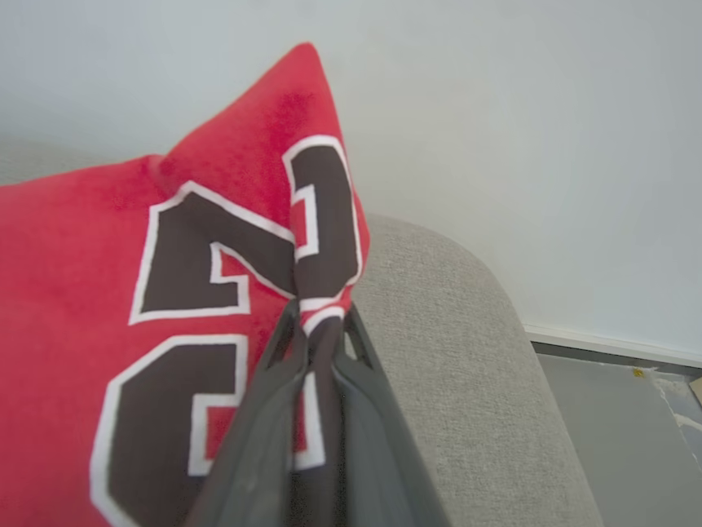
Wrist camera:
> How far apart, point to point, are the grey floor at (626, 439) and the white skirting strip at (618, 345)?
16.5 cm.
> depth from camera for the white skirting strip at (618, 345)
76.5 cm.
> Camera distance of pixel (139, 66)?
31.0 cm.
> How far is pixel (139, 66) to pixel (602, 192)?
48.9 cm.
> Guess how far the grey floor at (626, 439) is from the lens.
70.7 cm.
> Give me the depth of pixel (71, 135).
34.6 cm.
